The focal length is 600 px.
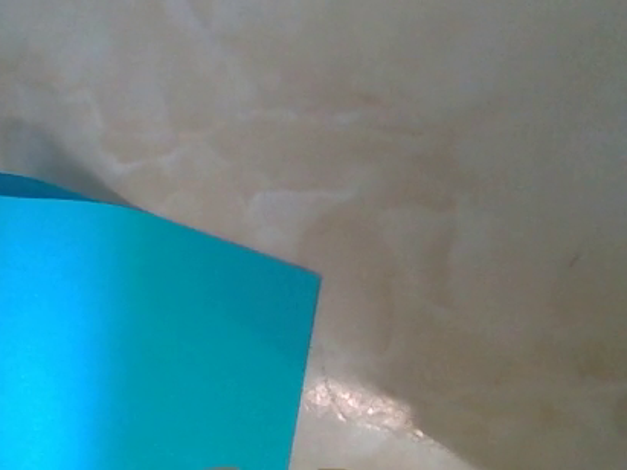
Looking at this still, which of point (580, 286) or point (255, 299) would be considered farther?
point (255, 299)

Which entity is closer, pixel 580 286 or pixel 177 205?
pixel 580 286

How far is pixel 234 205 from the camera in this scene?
0.369ft

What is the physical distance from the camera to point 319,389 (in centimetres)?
11.1

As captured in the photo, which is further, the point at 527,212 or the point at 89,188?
the point at 89,188

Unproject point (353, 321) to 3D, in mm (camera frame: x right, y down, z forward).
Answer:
(7, 15, 104)

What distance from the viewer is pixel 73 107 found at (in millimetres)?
130

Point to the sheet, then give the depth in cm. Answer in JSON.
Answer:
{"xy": [124, 344], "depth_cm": 13.3}

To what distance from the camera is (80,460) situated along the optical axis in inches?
5.61

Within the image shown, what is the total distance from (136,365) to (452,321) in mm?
75

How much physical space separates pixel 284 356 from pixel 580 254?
0.181 ft

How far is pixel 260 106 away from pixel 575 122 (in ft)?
0.166

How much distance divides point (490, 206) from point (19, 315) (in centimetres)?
10.7

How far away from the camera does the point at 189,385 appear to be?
128mm

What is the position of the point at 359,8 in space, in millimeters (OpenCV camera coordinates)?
(7, -34, 93)

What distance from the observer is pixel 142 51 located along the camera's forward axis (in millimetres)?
117

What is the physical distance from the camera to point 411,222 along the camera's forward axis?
0.096 m

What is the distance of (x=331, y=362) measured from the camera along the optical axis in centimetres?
10.8
